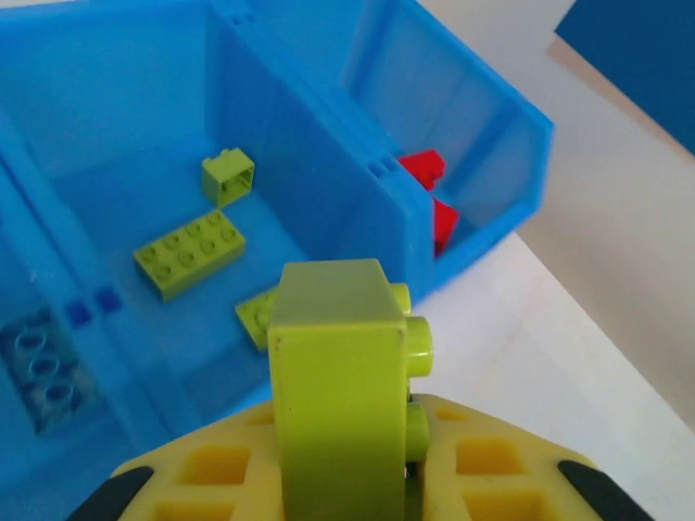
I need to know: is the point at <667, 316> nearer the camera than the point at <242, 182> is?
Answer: Nope
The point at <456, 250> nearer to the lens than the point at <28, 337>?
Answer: Nope
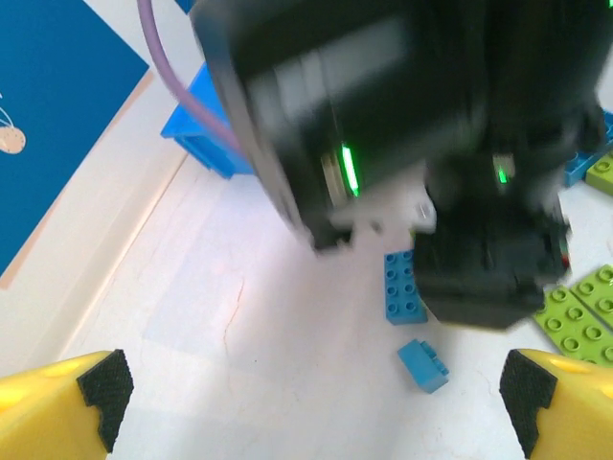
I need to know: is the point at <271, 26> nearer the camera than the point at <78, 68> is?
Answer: Yep
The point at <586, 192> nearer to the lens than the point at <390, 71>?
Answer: Nope
